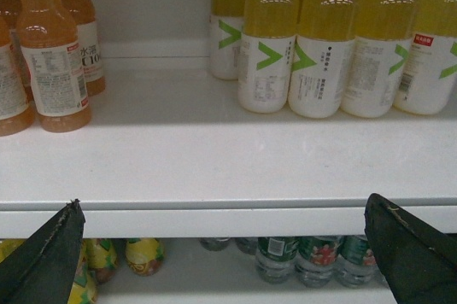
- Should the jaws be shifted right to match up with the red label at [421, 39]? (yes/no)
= Yes
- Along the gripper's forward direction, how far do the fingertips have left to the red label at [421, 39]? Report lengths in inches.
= 12.9
